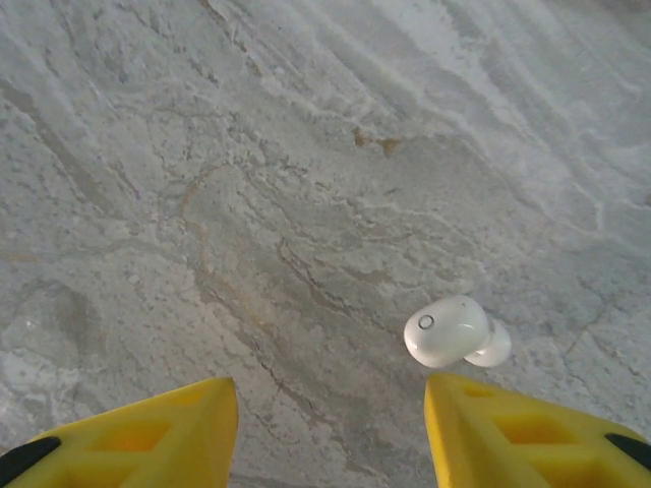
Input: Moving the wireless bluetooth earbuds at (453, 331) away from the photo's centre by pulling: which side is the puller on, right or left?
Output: Right.
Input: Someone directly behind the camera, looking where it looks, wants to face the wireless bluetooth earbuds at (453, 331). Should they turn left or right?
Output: Right.
